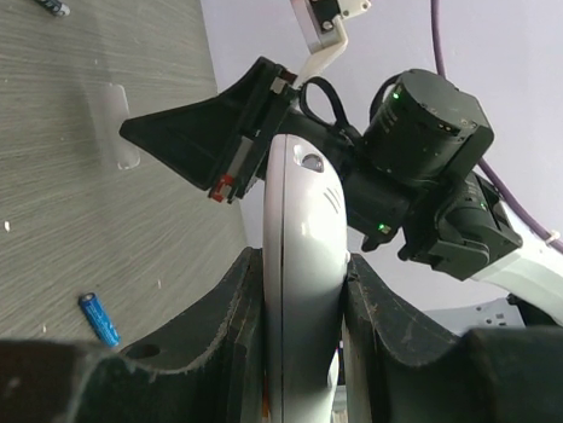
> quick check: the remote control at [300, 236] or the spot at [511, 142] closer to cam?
the remote control at [300, 236]
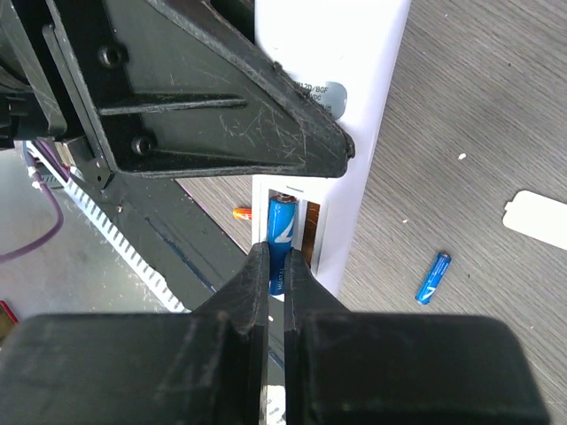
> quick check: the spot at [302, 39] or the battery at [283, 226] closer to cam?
the spot at [302, 39]
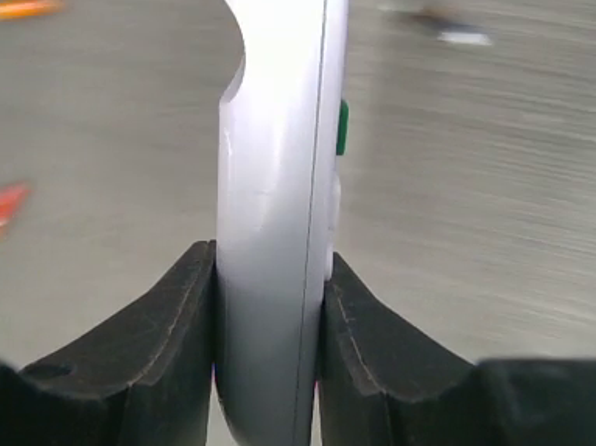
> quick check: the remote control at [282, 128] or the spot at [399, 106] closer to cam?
the remote control at [282, 128]
